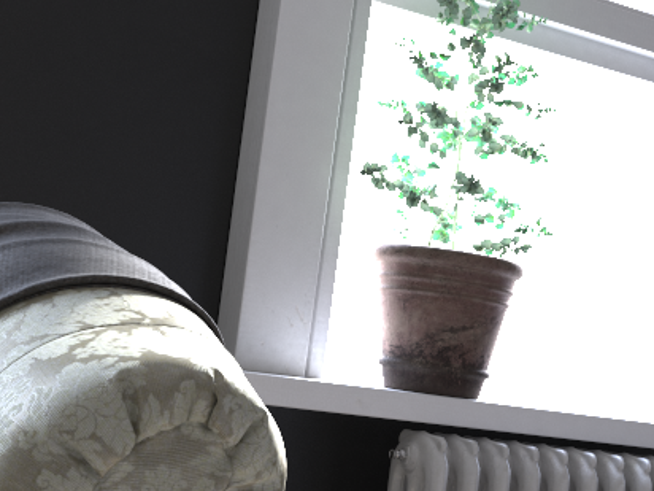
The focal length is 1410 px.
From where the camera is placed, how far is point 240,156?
3410 mm

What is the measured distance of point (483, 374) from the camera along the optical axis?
3375mm

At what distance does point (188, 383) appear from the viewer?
157 centimetres

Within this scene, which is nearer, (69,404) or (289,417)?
(69,404)

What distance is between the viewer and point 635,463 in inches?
138

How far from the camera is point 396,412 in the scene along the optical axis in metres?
3.26

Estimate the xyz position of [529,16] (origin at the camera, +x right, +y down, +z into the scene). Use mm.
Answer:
(520, -583, 3664)

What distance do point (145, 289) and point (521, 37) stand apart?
6.61 ft

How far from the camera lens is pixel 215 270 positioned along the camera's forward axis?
3.39 meters

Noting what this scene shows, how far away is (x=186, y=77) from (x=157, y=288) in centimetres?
151

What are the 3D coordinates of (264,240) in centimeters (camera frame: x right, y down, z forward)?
(-14, -1, 330)

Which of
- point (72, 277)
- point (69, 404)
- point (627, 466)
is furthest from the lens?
point (627, 466)

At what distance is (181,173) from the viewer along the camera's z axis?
336cm

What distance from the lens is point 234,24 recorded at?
3425 millimetres

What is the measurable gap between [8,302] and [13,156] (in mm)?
1359

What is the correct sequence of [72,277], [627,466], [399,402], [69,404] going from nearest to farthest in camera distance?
[69,404]
[72,277]
[399,402]
[627,466]

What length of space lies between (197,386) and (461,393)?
1850mm

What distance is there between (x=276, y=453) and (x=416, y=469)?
1697mm

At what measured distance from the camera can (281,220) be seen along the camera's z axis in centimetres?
331

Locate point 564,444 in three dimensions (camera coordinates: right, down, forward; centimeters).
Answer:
(65, 54, 382)

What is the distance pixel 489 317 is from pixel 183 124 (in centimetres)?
84

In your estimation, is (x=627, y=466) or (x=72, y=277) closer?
(x=72, y=277)
